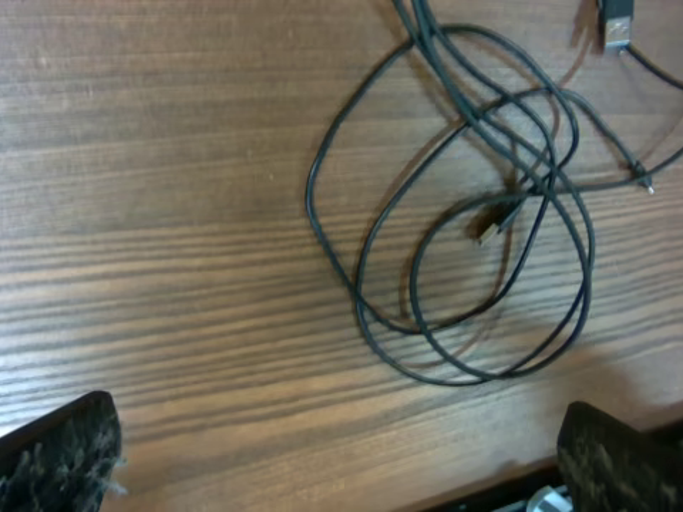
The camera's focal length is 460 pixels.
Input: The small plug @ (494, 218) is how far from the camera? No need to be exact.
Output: Around 276mm.
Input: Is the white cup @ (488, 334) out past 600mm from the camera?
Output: No white cup in view.
